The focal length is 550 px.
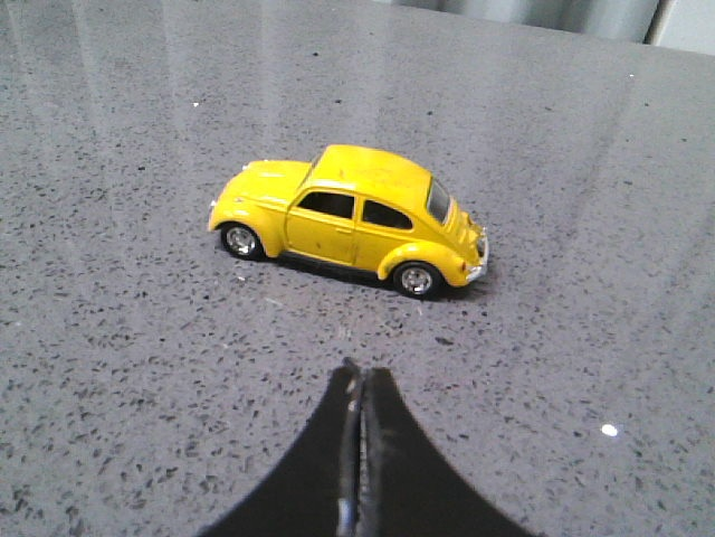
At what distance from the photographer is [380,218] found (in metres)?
0.197

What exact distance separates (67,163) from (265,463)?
184 millimetres

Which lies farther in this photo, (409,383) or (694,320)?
(694,320)

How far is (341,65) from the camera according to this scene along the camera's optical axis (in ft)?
1.347

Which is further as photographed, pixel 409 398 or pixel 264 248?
pixel 264 248

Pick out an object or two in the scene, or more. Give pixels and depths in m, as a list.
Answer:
- whole beetle (352,219): 0.199 m

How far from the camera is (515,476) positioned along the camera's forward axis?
0.153 meters

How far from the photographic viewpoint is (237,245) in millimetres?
215

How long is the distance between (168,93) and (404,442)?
30.7cm

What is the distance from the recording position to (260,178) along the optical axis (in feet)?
0.714

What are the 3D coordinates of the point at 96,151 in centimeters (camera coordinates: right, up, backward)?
(-13.0, 5.1, -26.9)

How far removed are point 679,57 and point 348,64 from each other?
1.127 ft

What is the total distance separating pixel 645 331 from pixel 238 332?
150 millimetres

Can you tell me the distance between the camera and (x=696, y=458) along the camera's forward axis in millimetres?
165

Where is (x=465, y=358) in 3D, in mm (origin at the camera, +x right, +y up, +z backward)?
(35, -35, -186)

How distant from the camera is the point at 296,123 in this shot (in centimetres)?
32.1

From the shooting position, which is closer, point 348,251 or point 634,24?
point 348,251

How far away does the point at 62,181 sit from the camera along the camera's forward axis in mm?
245
